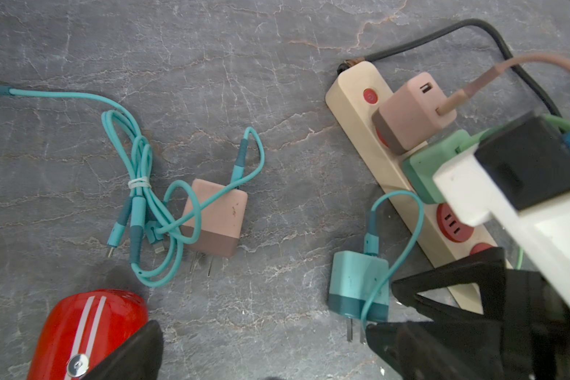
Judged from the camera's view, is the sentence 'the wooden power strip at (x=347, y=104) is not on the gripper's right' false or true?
false
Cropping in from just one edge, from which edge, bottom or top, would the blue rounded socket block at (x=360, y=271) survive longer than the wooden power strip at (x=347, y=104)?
top
